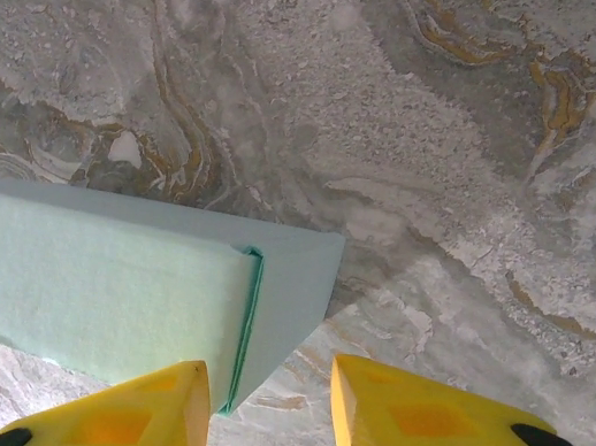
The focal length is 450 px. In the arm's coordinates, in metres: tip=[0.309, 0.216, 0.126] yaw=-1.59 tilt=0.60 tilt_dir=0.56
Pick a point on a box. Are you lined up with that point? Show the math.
Box: at (68, 278)
Where the gripper would land if it went straight down: (357, 300)
Offset right in the picture ≈ -0.055 m
Offset up in the picture ≈ 0.020 m
Picture right, in the arm's axes = (cos(yaw), sin(yaw)) = (cos(-1.59), sin(-1.59)) = (-0.019, -1.000)
Picture up, in the arm's axes = (-sin(yaw), cos(yaw)) = (1.000, -0.019)
Move = offset right × picture right + offset up × picture up = -0.055 × (-0.019, -1.000) + 0.020 × (1.000, -0.019) = (0.021, 0.055) m
Target = tip + move = (0.309, 0.216) + (0.021, 0.055) = (0.330, 0.271) m
Length of the move = √(0.021² + 0.055²) = 0.059 m
Lined up (within 0.02 m)? 0.059 ≥ 0.02, so no
